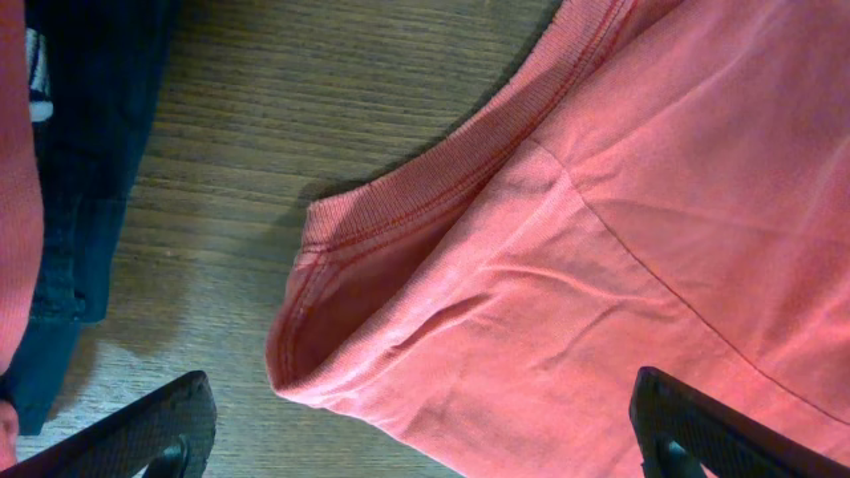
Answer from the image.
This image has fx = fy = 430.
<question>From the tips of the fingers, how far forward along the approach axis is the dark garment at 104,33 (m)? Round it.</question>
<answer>Approx. 0.05 metres.</answer>
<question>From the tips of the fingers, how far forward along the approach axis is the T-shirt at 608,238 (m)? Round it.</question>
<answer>Approx. 0.08 metres.</answer>
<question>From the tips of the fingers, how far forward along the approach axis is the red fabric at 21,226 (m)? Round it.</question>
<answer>Approx. 0.02 metres.</answer>
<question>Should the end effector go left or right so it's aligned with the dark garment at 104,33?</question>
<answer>Left.</answer>
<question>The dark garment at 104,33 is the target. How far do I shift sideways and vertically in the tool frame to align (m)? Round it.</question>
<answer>Left 0.08 metres / up 0.07 metres.</answer>
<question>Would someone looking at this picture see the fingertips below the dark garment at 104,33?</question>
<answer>Yes.</answer>
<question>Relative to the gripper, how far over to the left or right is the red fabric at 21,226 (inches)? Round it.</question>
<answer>Left 4 inches.</answer>
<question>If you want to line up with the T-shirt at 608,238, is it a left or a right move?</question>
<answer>Right.</answer>
